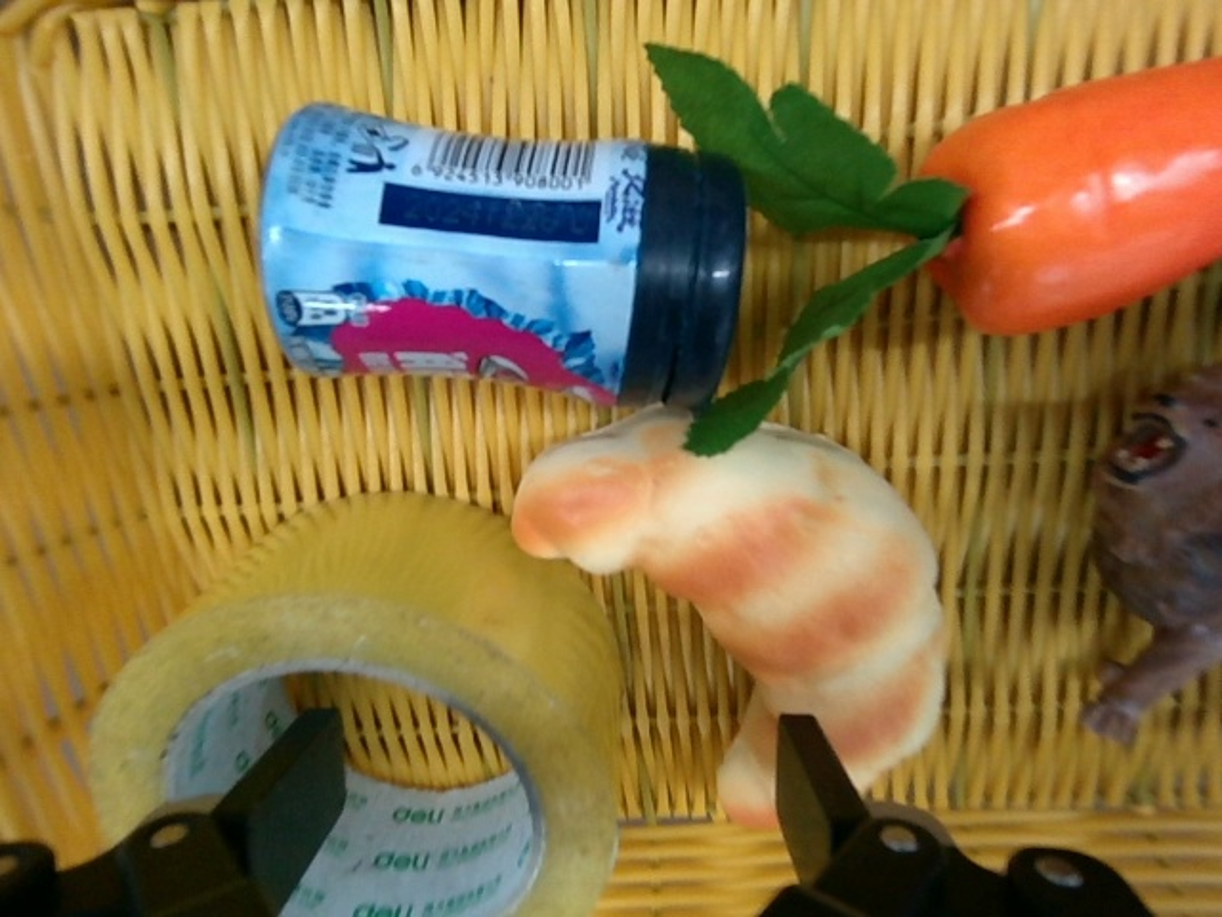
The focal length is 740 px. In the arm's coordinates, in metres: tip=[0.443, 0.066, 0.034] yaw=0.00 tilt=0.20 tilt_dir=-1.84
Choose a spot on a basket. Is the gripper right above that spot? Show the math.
Basket: at (163, 438)
Where the gripper would land: (567, 730)
Gap right in the picture ~ -0.103 m
Gap up in the picture ~ 0.058 m
Picture right, in the arm's axes = (cos(yaw), sin(yaw)) = (cos(0.00), sin(0.00)) = (1.000, 0.000)
Picture up, in the arm's axes = (-sin(yaw), cos(yaw)) = (0.000, 1.000)
Move = gap right * picture right + gap up * picture up = -0.103 * (1.000, 0.000) + 0.058 * (0.000, 1.000) = (-0.103, 0.058) m
Target = tip + move = (0.443, 0.066) + (-0.103, 0.058) = (0.340, 0.124) m
Length of the move = sqrt((-0.103)**2 + 0.058**2) = 0.118 m
Lined up (within 0.02 m)? 0.118 >= 0.02, so no
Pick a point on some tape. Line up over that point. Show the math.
Tape: at (409, 591)
Where the gripper would land: (567, 730)
Gap right in the picture ~ -0.028 m
Gap up in the picture ~ 0.040 m
Picture right, in the arm's axes = (cos(yaw), sin(yaw)) = (cos(0.00), sin(0.00)) = (1.000, 0.000)
Picture up, in the arm's axes = (-sin(yaw), cos(yaw)) = (0.000, 1.000)
Move = gap right * picture right + gap up * picture up = -0.028 * (1.000, 0.000) + 0.040 * (0.000, 1.000) = (-0.028, 0.040) m
Target = tip + move = (0.443, 0.066) + (-0.028, 0.040) = (0.415, 0.106) m
Length of the move = sqrt((-0.028)**2 + 0.040**2) = 0.049 m
Lined up before the move (within 0.02 m)? 0.049 >= 0.02, so no
